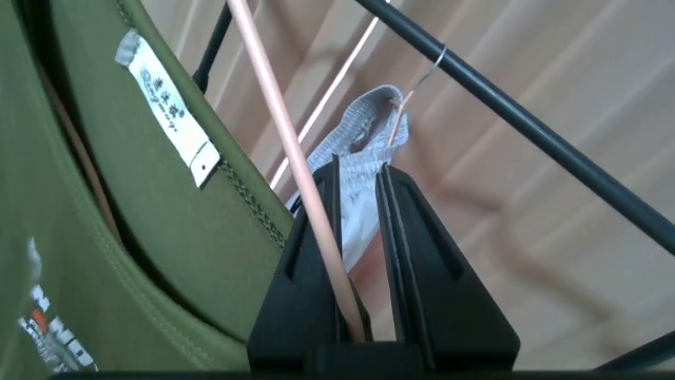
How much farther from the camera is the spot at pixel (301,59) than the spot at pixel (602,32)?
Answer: Compared with the spot at pixel (602,32), the spot at pixel (301,59) is farther from the lens by 161 mm.
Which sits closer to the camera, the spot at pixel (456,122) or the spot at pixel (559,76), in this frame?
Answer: The spot at pixel (456,122) and the spot at pixel (559,76) differ in depth, and the closer of them is the spot at pixel (559,76).
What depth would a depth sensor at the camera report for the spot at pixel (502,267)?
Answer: The camera is separated from the spot at pixel (502,267) by 681 mm.
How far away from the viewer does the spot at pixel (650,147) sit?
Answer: The range from the camera to the spot at pixel (650,147) is 521 mm.
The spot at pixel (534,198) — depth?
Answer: The range from the camera to the spot at pixel (534,198) is 608 mm.
